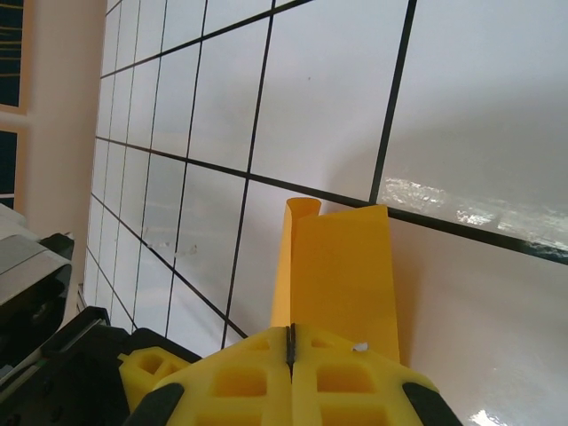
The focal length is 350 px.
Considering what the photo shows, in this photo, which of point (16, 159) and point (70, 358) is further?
point (16, 159)

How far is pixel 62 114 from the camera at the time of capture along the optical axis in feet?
1.985

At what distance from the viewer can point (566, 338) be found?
97 mm

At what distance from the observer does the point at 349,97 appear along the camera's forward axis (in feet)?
0.529

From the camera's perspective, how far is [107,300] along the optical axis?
0.509m

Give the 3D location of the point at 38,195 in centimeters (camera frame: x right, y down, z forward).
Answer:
(-43.3, -3.7, 61.3)

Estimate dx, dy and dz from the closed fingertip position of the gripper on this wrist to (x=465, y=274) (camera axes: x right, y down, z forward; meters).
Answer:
(0.060, -0.015, 0.026)

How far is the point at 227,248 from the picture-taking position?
0.800 feet

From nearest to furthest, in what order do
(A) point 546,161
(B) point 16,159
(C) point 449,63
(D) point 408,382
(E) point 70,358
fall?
(D) point 408,382 → (A) point 546,161 → (C) point 449,63 → (E) point 70,358 → (B) point 16,159

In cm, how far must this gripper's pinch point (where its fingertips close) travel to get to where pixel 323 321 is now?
4.7

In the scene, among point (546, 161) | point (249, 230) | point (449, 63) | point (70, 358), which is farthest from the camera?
point (249, 230)

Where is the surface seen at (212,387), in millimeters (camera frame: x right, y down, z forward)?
(-13, 31, 64)

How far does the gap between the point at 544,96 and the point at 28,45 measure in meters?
0.716

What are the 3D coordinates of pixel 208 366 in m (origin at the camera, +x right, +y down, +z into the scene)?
(-0.015, 0.030, 0.069)

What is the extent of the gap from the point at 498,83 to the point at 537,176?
0.107 ft

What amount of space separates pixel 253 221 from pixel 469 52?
14.3 cm

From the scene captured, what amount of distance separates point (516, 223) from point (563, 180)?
0.055ft

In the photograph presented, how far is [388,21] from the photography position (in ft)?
0.479

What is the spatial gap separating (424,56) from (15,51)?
67.4cm

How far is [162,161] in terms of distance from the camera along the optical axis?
1.145 ft

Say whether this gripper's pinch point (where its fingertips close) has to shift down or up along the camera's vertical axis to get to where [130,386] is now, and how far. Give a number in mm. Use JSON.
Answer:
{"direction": "down", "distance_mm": 42}

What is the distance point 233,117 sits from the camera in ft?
0.795

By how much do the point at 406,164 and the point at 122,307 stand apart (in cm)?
42.6

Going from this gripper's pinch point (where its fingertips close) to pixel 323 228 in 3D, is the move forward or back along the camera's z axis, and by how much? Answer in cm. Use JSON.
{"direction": "forward", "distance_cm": 4.7}

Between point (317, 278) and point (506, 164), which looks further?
point (317, 278)

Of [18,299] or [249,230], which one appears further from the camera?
[249,230]

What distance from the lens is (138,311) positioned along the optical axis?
39.6 cm
